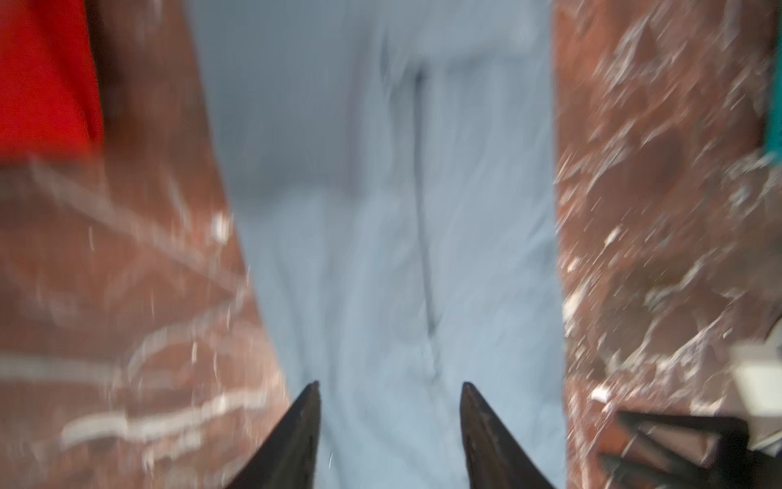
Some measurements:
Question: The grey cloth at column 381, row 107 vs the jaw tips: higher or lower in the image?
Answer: The grey cloth at column 381, row 107 is higher in the image.

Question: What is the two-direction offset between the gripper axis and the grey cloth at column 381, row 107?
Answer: In the gripper frame, pointing the fingers straight at the grey cloth at column 381, row 107 calls for a shift of 0.3 centimeters to the left and 8.1 centimeters up.

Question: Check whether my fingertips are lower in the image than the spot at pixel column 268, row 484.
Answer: No.

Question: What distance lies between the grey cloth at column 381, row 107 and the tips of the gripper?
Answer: The gap from the gripper tips to the grey cloth at column 381, row 107 is around 16.5 centimeters.

